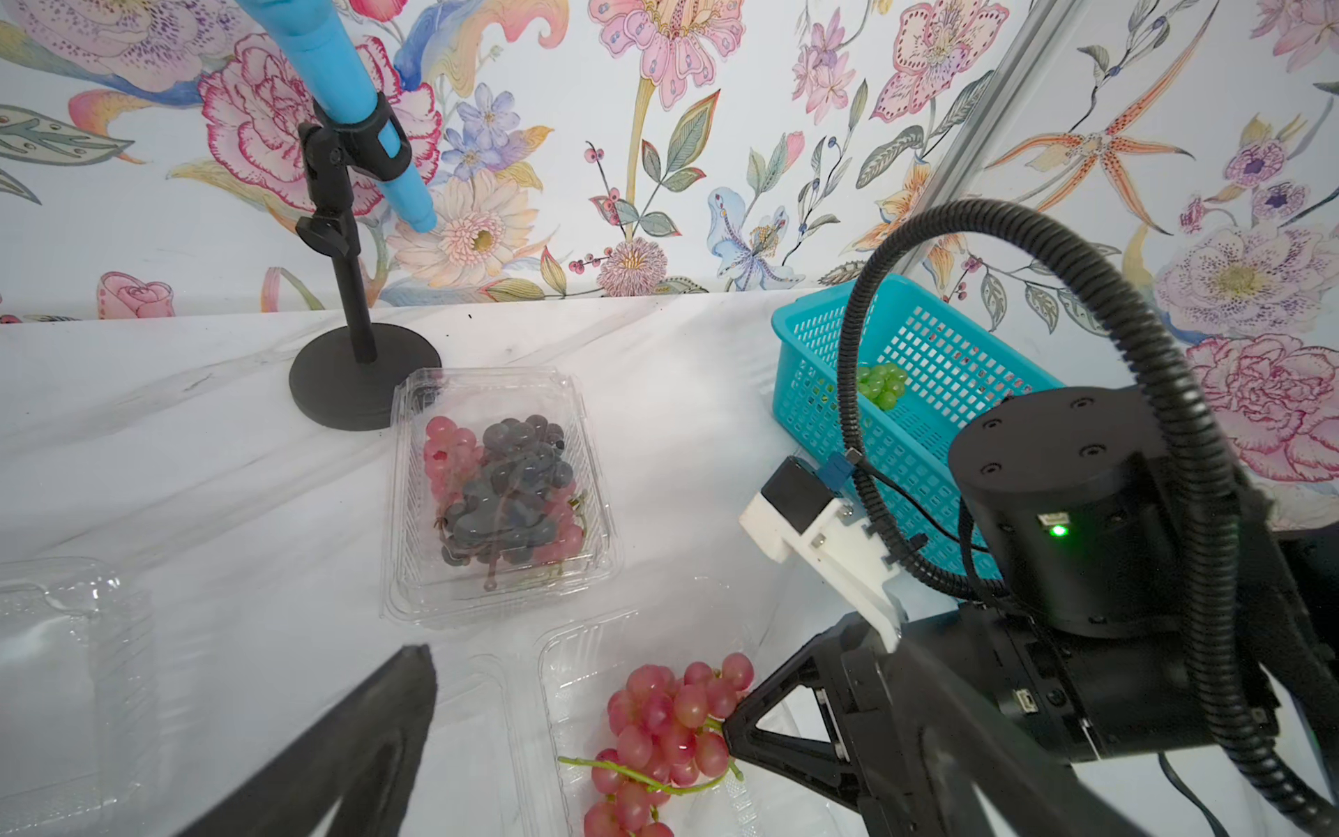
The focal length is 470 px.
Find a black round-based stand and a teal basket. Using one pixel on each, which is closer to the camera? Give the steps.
Black round-based stand: at (341, 390), depth ≈ 36.7 cm
Teal basket: at (964, 370), depth ≈ 53.2 cm
Compare the depths: 36.7 < 53.2
Answer: black round-based stand
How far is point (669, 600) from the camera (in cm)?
33.9
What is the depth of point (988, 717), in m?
0.072
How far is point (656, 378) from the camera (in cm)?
49.6
